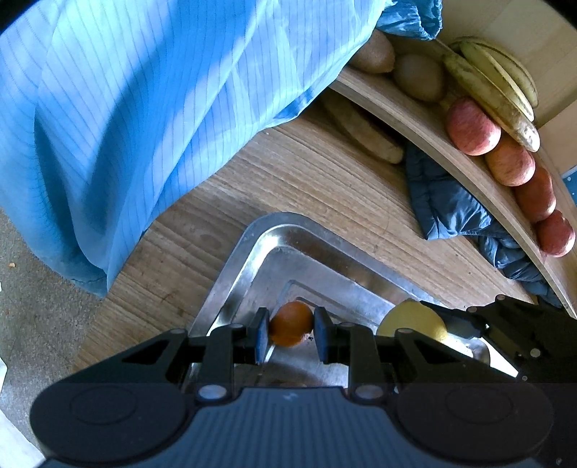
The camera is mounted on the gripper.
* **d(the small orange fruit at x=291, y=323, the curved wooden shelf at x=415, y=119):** 21.6 centimeters
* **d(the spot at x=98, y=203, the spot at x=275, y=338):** 14.8 centimeters
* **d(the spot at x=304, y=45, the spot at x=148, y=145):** 12.5 centimeters
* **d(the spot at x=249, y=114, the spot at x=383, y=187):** 15.8 centimeters
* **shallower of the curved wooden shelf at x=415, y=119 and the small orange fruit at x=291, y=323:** The small orange fruit
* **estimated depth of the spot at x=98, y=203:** 14.6 centimeters
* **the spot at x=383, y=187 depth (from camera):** 25.8 centimeters
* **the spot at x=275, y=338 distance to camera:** 14.5 centimeters
